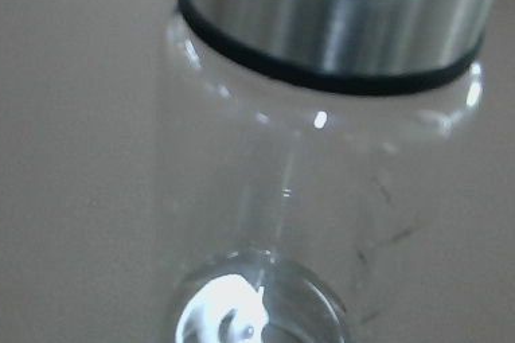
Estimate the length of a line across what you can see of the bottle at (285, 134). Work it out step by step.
Real size ~ 15.0 cm
Edges: (160, 110), (453, 168)
Size in the image = sqrt((453 - 160)**2 + (168 - 110)**2) = 299 px
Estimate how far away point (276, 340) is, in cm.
18.0
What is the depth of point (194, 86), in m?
0.336
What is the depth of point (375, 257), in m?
0.259
